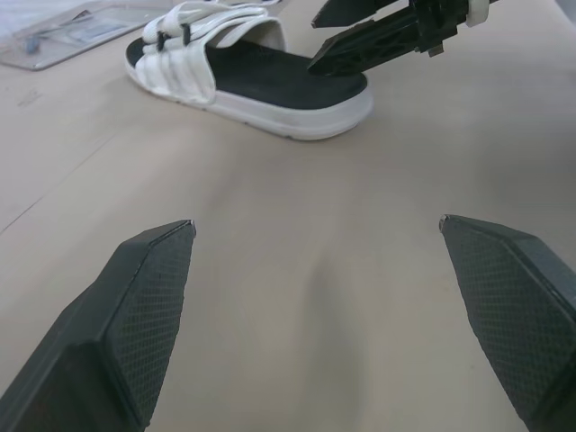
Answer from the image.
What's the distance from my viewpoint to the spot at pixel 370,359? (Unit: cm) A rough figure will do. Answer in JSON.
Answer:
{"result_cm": 13}
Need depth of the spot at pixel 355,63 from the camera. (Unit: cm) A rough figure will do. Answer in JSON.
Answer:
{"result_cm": 23}
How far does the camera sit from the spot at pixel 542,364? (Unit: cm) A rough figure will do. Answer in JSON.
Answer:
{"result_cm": 6}
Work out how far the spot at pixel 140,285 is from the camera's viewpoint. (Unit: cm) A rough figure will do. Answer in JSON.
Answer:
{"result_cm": 7}
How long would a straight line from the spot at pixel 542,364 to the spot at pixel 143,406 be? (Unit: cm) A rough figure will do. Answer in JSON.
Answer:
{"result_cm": 7}
